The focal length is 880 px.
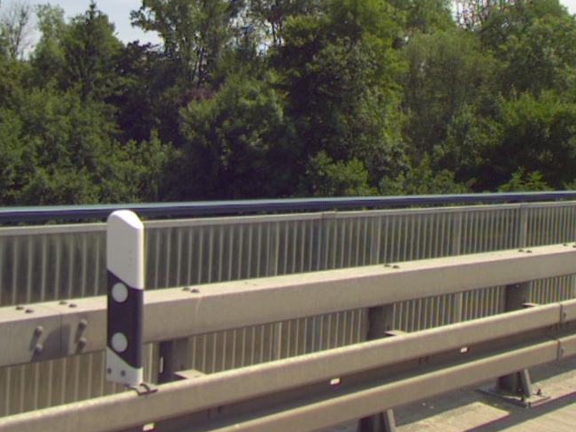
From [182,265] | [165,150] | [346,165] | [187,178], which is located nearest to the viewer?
[182,265]

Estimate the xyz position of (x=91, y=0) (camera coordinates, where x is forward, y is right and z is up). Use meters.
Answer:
(76.97, -17.70, 18.76)

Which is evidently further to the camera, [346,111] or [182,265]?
[346,111]

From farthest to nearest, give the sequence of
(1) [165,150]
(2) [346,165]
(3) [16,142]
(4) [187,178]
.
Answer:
1. (1) [165,150]
2. (4) [187,178]
3. (3) [16,142]
4. (2) [346,165]

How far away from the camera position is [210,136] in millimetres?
63607

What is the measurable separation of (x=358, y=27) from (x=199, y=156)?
1432 centimetres

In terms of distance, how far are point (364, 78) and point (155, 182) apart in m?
17.4

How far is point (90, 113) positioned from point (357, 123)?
27.3 meters

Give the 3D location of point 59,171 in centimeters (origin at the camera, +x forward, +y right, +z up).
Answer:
(6295, -1675, 315)

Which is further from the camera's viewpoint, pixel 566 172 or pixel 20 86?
pixel 20 86

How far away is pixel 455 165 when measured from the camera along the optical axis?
61855mm

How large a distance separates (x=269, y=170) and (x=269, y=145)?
5.43 feet

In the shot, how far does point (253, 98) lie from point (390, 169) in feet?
35.5

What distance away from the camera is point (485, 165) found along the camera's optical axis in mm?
59406

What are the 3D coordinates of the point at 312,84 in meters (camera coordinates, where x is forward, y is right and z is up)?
(68.60, 1.80, 9.77)

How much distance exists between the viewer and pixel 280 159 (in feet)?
204

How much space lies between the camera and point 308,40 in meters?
63.1

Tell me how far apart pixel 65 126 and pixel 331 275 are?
62.5m

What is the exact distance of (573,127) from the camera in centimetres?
5763

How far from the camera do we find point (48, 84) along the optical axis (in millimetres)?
68054

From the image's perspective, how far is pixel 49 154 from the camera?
65324 mm

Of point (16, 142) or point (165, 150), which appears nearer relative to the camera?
point (16, 142)

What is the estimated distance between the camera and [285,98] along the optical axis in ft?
212
